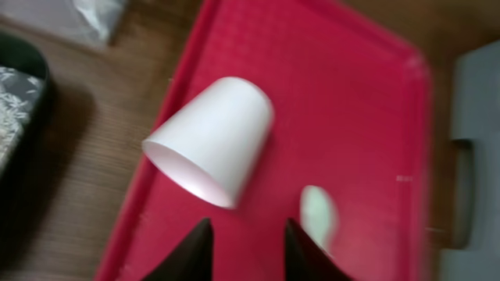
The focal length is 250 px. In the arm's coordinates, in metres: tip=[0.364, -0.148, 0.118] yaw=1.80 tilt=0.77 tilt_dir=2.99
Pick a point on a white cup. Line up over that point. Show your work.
White cup: pixel (201, 148)
Where the gripper would land: (196, 215)
Error right in the image ≈ -0.010 m
Error up in the image ≈ 0.042 m
Image right, in the arm's axes = (cos(yaw), sin(yaw)) = (cos(1.80), sin(1.80)) = (-0.227, 0.974)
Image up, in the arm's axes = (-sin(yaw), cos(yaw)) = (-0.974, -0.227)
Move = error right × image right + error up × image up = -0.010 × (-0.227, 0.974) + 0.042 × (-0.974, -0.227) = (-0.039, -0.019) m
Target = tip + move = (0.364, -0.148) + (-0.039, -0.019) = (0.325, -0.167) m
Distance to move = √((-0.039)² + (-0.019)²) = 0.043 m
Lined up to begin with (within 0.02 m)? 0.043 ≥ 0.02, so no
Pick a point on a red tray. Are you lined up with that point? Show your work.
Red tray: pixel (341, 75)
Where the gripper would land: (196, 215)
Error right in the image ≈ 0.163 m
Error up in the image ≈ 0.162 m
Image right, in the arm's axes = (cos(yaw), sin(yaw)) = (cos(1.80), sin(1.80)) = (-0.227, 0.974)
Image up, in the arm's axes = (-sin(yaw), cos(yaw)) = (-0.974, -0.227)
Move = error right × image right + error up × image up = 0.163 × (-0.227, 0.974) + 0.162 × (-0.974, -0.227) = (-0.195, 0.122) m
Target = tip + move = (0.364, -0.148) + (-0.195, 0.122) = (0.169, -0.026) m
Distance to move = √((-0.195)² + 0.122²) = 0.230 m
Lined up (within 0.02 m)? 0.230 ≥ 0.02, so no
